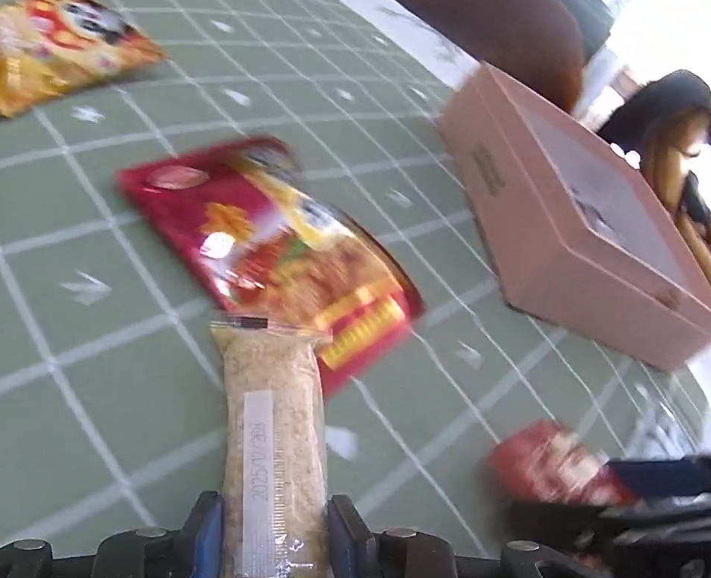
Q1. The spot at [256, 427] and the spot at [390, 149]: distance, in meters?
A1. ~0.268 meters

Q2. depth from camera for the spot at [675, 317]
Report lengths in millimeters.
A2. 352 millimeters from the camera.

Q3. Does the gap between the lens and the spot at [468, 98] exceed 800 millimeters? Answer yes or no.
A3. No

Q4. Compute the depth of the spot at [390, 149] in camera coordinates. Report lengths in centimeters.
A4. Roughly 37.9 centimeters.

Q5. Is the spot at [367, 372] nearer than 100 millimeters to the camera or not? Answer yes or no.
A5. No

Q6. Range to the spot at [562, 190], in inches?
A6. I'd say 12.3 inches.

